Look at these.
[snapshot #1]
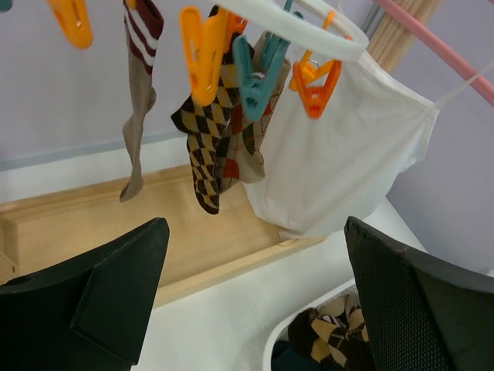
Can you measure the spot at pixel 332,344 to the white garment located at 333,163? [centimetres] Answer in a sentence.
A string stretched from the spot at pixel 332,344 to the white garment located at 333,163 would measure 26.3 centimetres.
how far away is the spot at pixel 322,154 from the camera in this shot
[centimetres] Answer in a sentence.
Seen from the camera, the spot at pixel 322,154 lies at a depth of 50.5 centimetres.
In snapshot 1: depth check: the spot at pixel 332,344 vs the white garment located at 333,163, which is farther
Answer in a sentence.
Comparing the spot at pixel 332,344 with the white garment located at 333,163, the object at greater depth is the white garment located at 333,163.
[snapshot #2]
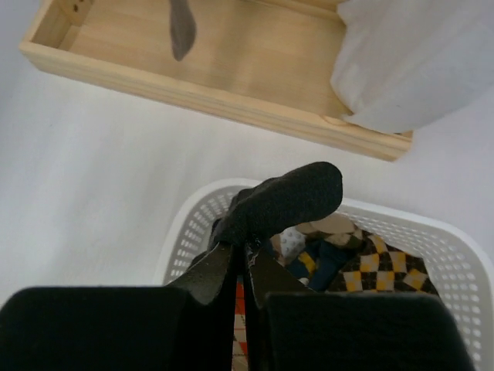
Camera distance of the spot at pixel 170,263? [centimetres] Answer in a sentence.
From the lens, the spot at pixel 170,263 is about 32.2 centimetres away.
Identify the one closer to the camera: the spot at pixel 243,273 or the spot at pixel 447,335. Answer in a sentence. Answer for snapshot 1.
Between the spot at pixel 243,273 and the spot at pixel 447,335, the one that comes first in depth is the spot at pixel 447,335.
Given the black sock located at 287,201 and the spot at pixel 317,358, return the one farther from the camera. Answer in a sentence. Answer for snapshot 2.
When the black sock located at 287,201 and the spot at pixel 317,358 are compared by camera distance, the farther is the black sock located at 287,201.
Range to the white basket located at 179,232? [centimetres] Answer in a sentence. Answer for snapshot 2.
Seen from the camera, the white basket located at 179,232 lies at a depth of 32.8 centimetres.
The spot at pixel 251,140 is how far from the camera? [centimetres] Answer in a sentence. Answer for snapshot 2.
Along the camera's viewing axis, the spot at pixel 251,140 is 44.8 centimetres out.
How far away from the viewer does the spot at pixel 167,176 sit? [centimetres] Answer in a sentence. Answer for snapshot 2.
Relative to the camera, the spot at pixel 167,176 sits at a depth of 43.2 centimetres.
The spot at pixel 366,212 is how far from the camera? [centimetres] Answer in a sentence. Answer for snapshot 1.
Along the camera's viewing axis, the spot at pixel 366,212 is 46.2 centimetres out.
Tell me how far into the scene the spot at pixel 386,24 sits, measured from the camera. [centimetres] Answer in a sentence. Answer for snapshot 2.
In camera coordinates, the spot at pixel 386,24 has a depth of 37.1 centimetres.
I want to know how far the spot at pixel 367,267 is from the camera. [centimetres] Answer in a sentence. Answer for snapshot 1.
The range from the camera to the spot at pixel 367,267 is 11.8 centimetres.
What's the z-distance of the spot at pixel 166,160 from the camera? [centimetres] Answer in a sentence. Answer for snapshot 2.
From where the picture was taken, the spot at pixel 166,160 is about 43.8 centimetres away.
